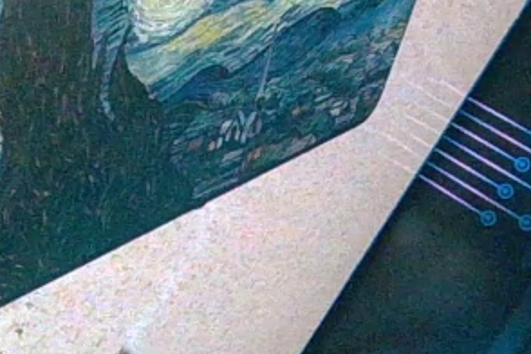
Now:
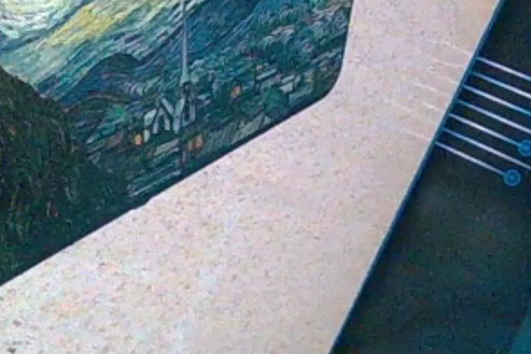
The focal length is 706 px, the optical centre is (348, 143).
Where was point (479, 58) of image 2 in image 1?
[471, 100]
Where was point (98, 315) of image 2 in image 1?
[100, 305]
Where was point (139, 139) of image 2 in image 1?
[213, 146]
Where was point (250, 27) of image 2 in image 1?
[320, 53]
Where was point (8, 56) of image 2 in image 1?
[135, 57]
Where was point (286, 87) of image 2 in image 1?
[334, 111]
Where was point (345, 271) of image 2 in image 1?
[320, 290]
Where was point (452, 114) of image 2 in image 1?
[438, 150]
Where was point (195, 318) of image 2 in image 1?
[183, 320]
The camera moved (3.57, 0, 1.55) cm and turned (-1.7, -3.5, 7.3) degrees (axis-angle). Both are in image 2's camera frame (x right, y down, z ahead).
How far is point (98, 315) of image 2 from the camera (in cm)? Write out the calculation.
In image 1: (100, 305)
Lens distortion: small
With the camera's turn undone = (100, 305) rotated by (1.7, 3.5, -7.3) degrees = (169, 307)
Disparity in x = 169 - 98 = 71 px
Pixels from centre = 169 - 348 = -179 px
Depth = (focal length * move right - pixels from centre * move ahead) / disparity = (706 * 3.57 - (-179) * 1.55) / 71 = (2520.42 - (-277.45)) / 71 = 2797.87 / 71 = 39.4 cm
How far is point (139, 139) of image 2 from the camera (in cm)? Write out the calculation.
In image 1: (213, 146)
Lens distortion: small
With the camera's turn undone = (213, 146) rotated by (1.7, 3.5, -7.3) degrees = (257, 139)
Disparity in x = 257 - 139 = 118 px
Pixels from centre = 257 - 348 = -91 px
Depth = (focal length * move right - pixels from centre * move ahead) / disparity = (706 * 3.57 - (-91) * 1.55) / 118 = (2520.42 - (-141.05)) / 118 = 2661.47 / 118 = 22.6 cm
